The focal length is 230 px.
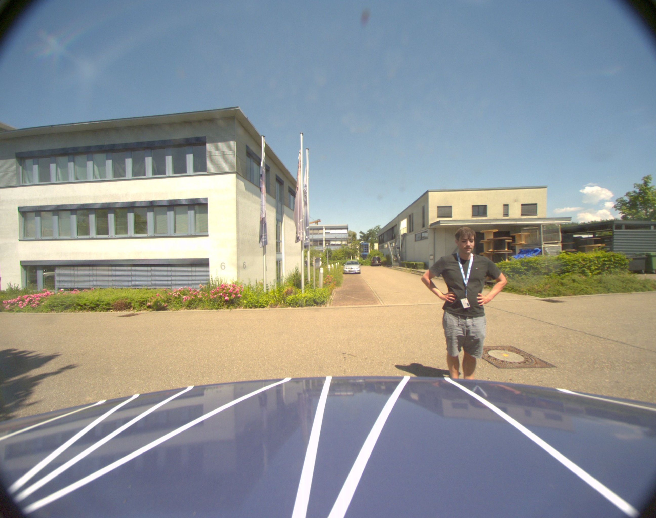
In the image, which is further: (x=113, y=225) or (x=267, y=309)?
(x=113, y=225)

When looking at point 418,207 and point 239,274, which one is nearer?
point 239,274

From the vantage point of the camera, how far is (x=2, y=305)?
996cm

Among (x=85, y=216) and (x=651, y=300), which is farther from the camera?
(x=85, y=216)

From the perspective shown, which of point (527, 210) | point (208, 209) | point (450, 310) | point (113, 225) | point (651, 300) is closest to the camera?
point (450, 310)

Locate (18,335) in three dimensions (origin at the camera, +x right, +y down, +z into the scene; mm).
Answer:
(-8552, 2035, 6342)

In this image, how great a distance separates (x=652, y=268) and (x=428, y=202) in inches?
663

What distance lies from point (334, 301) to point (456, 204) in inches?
925

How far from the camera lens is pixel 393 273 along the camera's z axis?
24494 millimetres

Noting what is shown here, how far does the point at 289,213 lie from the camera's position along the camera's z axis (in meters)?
20.8

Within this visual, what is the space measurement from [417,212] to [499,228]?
9.39 meters

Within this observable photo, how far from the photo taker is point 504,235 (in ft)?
85.5

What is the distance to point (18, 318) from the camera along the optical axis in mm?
8852

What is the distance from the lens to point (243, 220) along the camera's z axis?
41.6 feet

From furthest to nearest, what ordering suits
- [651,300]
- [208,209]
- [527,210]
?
[527,210] → [208,209] → [651,300]

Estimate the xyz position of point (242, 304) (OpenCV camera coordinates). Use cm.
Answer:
(-316, 158, 838)

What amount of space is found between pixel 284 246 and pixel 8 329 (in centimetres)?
1419

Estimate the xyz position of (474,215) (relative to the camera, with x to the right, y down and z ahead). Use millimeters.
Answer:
(16440, -5215, 26029)

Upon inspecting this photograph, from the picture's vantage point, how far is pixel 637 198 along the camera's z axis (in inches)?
795

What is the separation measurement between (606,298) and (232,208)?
15.7 m

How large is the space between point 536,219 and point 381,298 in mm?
22902

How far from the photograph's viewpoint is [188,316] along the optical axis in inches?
315

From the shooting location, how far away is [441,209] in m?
31.1
